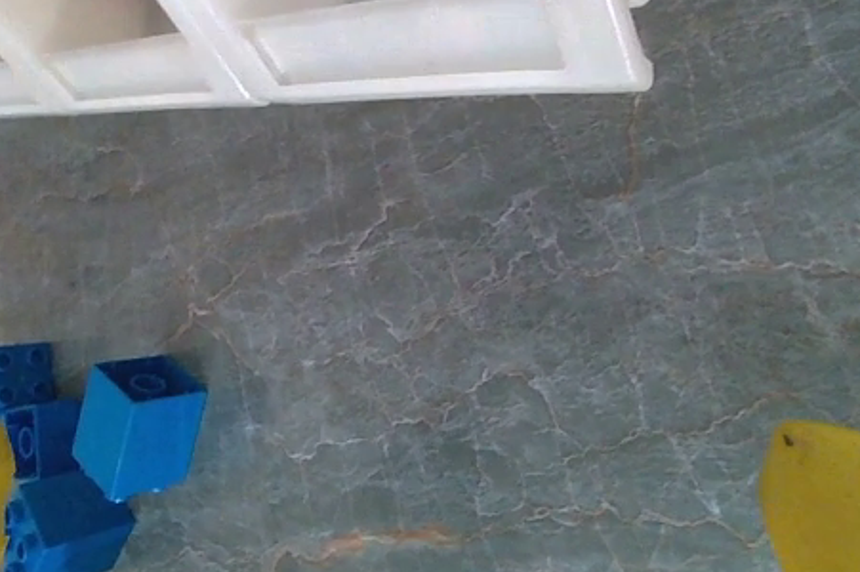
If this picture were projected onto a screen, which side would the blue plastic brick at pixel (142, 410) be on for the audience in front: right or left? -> left
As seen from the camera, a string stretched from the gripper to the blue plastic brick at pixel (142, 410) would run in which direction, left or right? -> left
